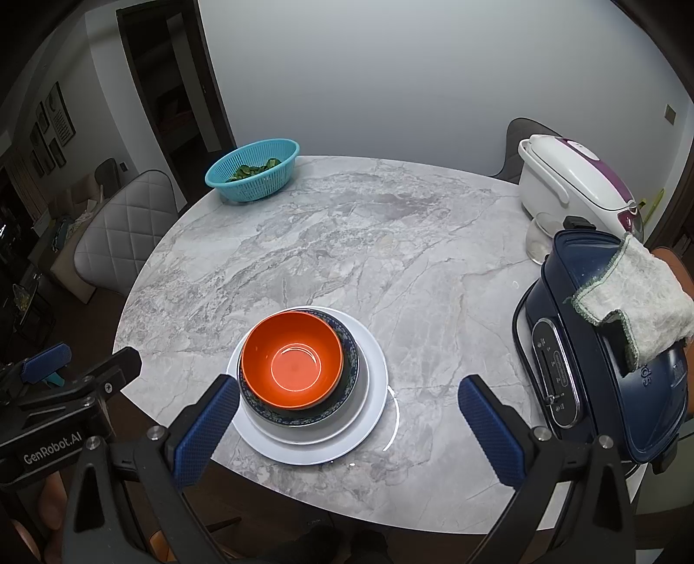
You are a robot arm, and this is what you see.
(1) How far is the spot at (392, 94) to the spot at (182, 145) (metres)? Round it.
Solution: ~3.30 m
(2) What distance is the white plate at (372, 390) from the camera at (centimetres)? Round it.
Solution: ~32 cm
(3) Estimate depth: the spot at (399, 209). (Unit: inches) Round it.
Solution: ~22 in
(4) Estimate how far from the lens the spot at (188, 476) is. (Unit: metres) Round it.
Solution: ~0.06 m
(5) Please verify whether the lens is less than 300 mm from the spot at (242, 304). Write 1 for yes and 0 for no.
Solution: 0
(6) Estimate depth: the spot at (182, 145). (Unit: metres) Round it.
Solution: ~2.64 m
